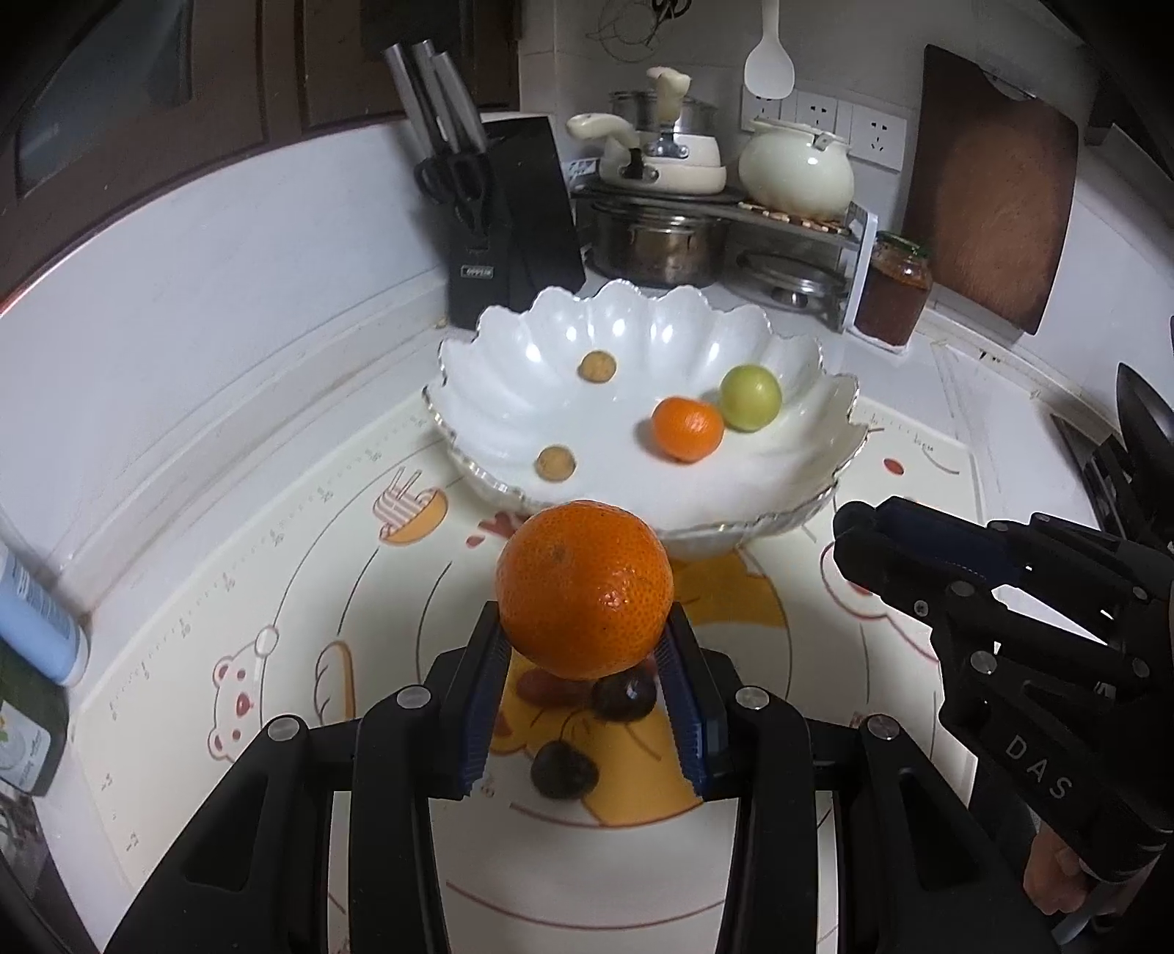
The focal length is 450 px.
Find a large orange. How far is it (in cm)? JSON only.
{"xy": [585, 574], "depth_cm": 9.6}
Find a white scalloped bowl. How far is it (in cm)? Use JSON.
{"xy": [507, 395], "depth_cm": 33.0}
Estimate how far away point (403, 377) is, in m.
0.398
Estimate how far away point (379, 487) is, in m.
0.295
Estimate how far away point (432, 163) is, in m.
0.311
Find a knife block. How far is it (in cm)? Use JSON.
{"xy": [527, 249], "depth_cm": 40.8}
